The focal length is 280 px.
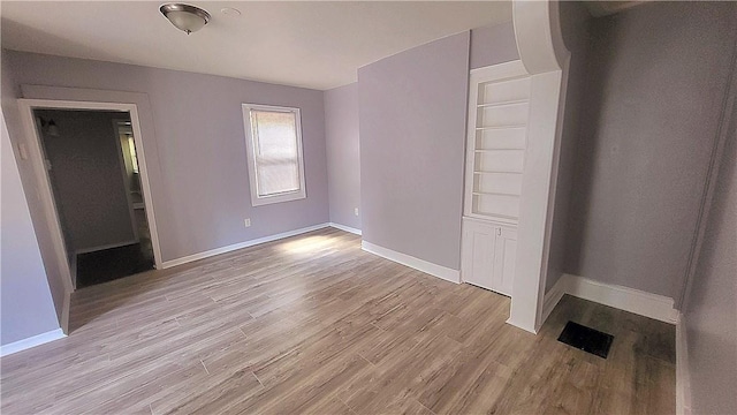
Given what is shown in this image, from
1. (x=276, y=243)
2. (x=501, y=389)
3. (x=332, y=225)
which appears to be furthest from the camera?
(x=332, y=225)

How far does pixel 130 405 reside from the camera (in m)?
1.73

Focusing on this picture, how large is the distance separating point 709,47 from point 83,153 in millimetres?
7169

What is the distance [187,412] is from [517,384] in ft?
6.60

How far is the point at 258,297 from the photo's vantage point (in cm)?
295

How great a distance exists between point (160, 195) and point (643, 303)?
524 centimetres

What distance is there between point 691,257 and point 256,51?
4242 mm

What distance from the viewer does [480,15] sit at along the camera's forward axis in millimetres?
2328

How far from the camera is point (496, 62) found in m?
2.56

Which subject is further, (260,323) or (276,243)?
(276,243)

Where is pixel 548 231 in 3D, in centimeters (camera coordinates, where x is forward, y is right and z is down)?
(217, 137, 18)

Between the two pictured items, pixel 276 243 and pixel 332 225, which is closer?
pixel 276 243

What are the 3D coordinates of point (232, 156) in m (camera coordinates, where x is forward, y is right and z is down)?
(4.17, -2.00, -0.75)

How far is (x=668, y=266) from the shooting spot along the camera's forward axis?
7.59 feet

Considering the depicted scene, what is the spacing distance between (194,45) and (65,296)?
2.88m

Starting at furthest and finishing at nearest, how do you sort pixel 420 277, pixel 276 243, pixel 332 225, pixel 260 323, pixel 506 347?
pixel 332 225 > pixel 276 243 > pixel 420 277 > pixel 260 323 > pixel 506 347

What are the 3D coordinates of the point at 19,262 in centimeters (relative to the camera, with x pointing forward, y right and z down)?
(223, -273, 43)

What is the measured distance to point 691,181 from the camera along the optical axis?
214 centimetres

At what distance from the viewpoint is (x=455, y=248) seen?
3127 mm

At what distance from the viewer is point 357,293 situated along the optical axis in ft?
9.86

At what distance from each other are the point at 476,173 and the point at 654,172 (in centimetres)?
135

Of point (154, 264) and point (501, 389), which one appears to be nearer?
point (501, 389)

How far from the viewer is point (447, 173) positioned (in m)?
3.04
